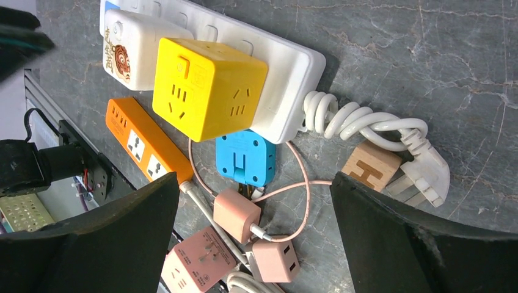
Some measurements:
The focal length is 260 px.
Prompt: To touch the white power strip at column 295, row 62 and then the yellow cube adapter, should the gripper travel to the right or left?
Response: left

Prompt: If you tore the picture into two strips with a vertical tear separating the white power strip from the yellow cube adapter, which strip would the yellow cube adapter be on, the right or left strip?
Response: left

